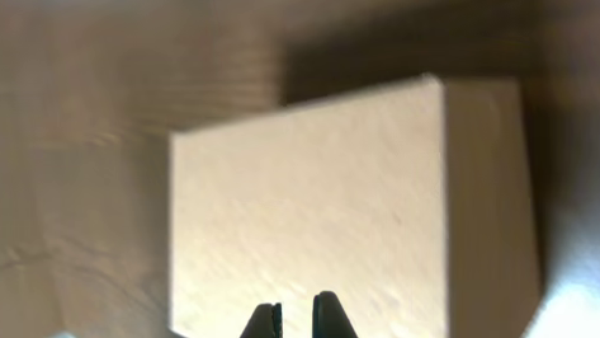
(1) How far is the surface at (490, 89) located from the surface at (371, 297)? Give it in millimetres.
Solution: ~108 millimetres
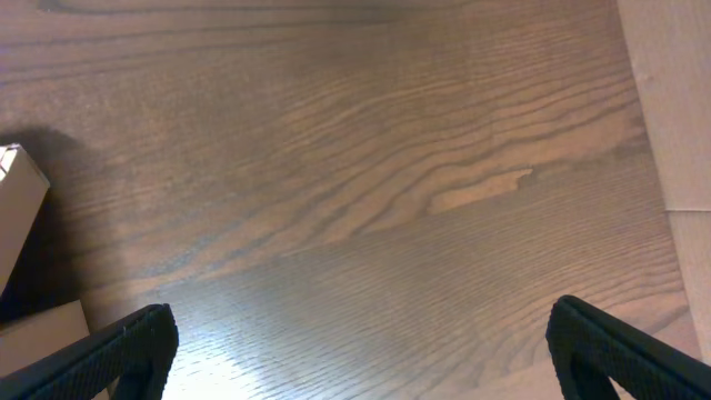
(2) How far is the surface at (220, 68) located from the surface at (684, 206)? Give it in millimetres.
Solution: ~504 millimetres
